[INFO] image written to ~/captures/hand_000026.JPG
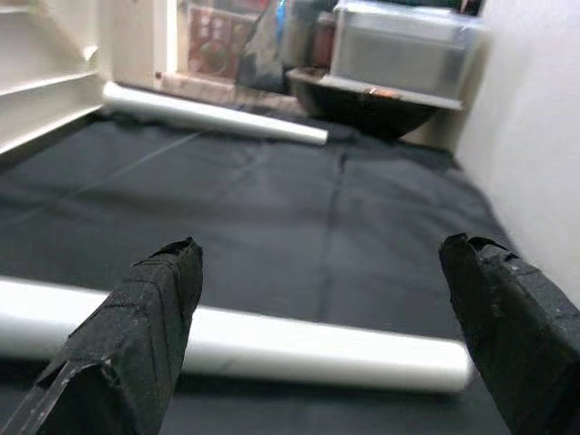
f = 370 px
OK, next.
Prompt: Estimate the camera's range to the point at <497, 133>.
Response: 63 cm

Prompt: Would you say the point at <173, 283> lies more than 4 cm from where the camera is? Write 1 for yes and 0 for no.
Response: 1

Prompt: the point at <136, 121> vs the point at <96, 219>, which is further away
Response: The point at <136, 121>

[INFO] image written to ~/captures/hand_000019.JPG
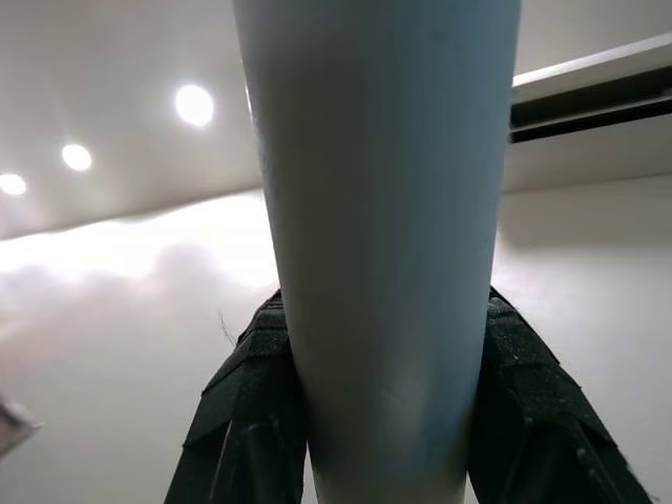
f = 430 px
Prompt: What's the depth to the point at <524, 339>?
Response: 7 cm

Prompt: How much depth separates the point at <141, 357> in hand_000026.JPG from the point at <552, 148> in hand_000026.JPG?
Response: 41 cm

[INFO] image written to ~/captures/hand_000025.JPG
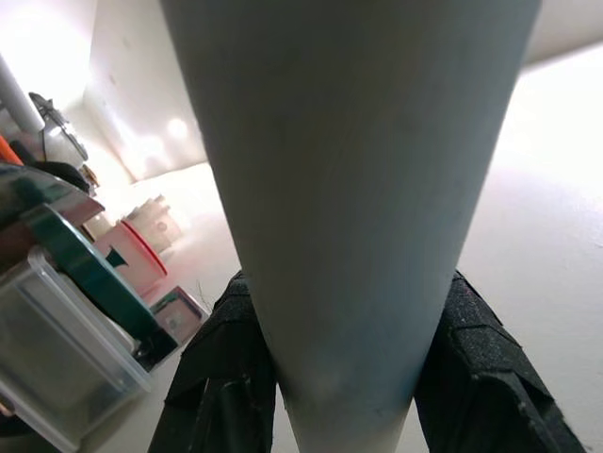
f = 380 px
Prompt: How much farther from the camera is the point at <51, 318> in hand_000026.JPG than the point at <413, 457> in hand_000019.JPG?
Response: 13 cm

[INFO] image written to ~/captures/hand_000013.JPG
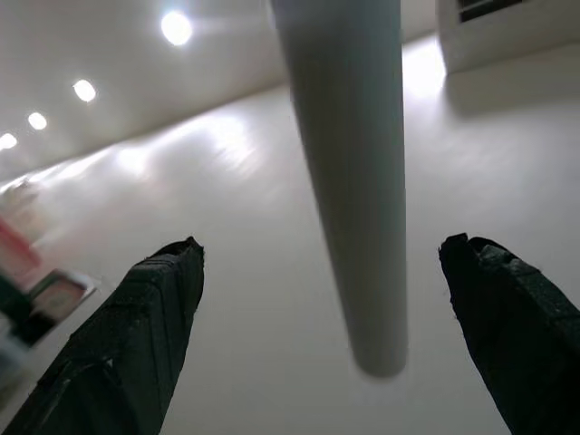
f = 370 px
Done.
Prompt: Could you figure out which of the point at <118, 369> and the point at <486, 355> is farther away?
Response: The point at <486, 355>

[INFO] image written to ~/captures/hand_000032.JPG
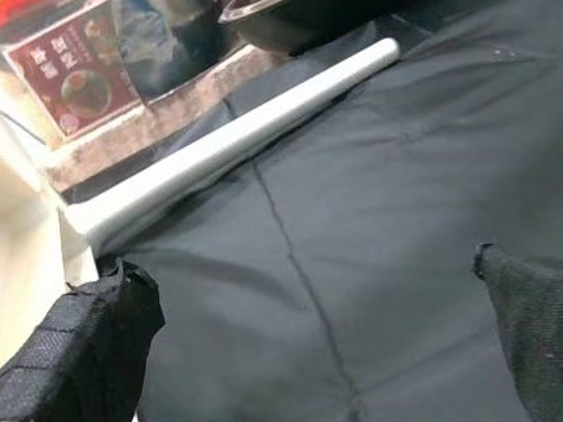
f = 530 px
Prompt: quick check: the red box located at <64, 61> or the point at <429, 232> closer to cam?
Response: The point at <429, 232>

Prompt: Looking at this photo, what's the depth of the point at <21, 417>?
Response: 6 cm

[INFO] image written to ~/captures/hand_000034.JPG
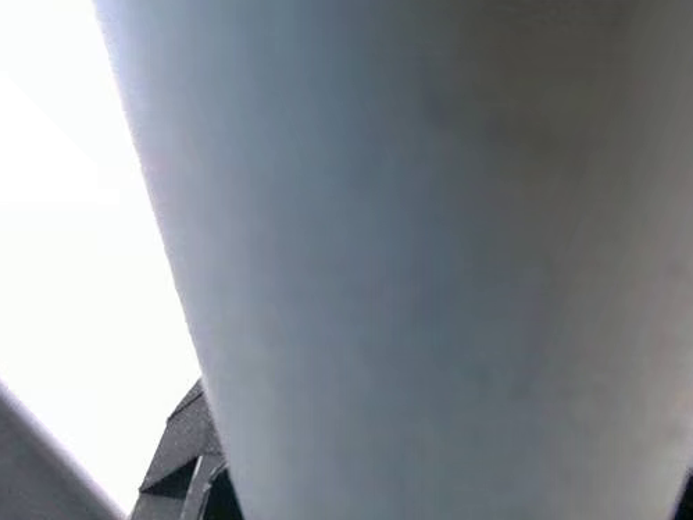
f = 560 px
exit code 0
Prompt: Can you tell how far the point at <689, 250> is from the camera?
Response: 5 cm

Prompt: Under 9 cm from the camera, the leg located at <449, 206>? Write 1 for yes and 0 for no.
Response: 1

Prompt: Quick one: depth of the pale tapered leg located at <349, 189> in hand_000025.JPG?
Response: 5 cm

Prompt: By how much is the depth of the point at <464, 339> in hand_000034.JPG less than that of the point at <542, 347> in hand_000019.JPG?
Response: 2 cm

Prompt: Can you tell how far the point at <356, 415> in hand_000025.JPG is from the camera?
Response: 7 cm

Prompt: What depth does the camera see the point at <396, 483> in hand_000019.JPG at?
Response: 7 cm

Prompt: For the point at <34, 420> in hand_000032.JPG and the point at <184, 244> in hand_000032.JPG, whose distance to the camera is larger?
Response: The point at <184, 244> in hand_000032.JPG

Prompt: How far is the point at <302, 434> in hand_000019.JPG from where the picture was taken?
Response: 7 cm

